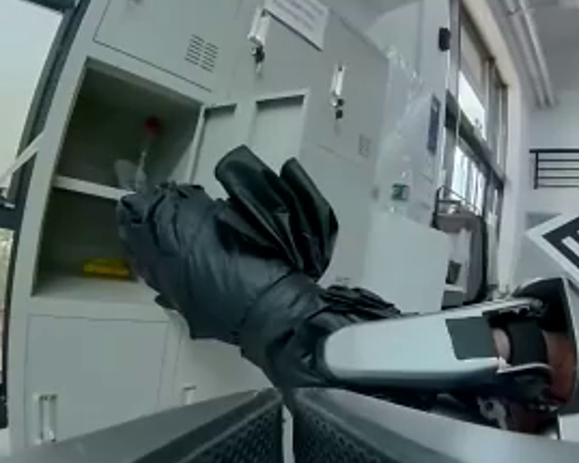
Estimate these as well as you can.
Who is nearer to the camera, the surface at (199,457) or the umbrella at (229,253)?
The surface at (199,457)
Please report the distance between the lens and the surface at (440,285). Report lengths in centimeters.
125.7 cm
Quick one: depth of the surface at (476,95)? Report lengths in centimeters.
416.4 cm
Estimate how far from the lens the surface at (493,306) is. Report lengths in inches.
5.3 in
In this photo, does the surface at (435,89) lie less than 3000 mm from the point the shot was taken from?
Yes
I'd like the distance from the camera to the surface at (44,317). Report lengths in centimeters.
45.0 cm
